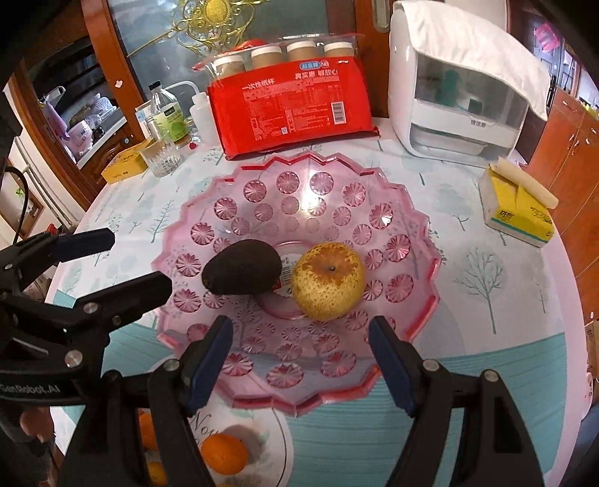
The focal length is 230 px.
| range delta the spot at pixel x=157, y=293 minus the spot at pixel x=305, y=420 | -80 millimetres |
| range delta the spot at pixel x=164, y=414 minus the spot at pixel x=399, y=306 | -127 millimetres |
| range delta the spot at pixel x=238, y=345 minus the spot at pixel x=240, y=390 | 52 millimetres |
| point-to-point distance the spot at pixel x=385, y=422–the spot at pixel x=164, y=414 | 200 millimetres |
